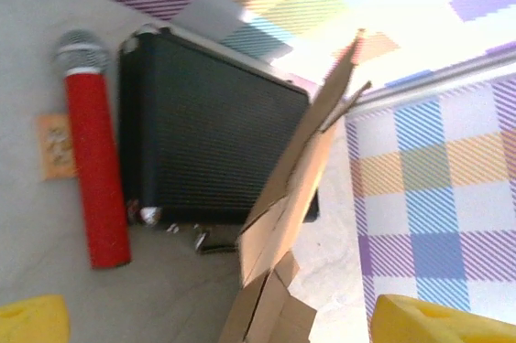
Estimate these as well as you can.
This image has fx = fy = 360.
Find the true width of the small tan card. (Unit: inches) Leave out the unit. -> 1.2
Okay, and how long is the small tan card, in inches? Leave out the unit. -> 2.4
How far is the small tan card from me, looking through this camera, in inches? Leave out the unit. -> 13.1
